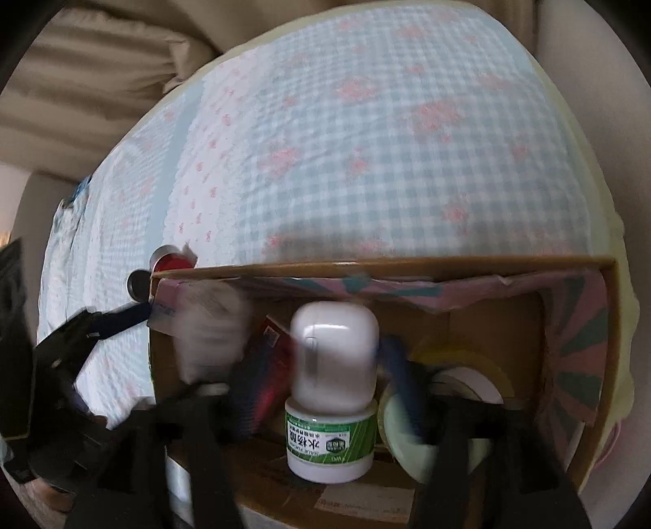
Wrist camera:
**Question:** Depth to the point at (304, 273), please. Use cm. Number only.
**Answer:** 12.3

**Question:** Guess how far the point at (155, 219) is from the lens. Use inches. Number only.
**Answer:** 14.2

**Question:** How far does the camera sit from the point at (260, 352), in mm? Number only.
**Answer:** 105

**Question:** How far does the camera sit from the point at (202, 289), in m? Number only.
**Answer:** 0.154

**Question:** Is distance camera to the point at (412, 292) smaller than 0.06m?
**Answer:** no

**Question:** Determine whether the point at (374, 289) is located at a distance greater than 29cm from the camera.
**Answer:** no

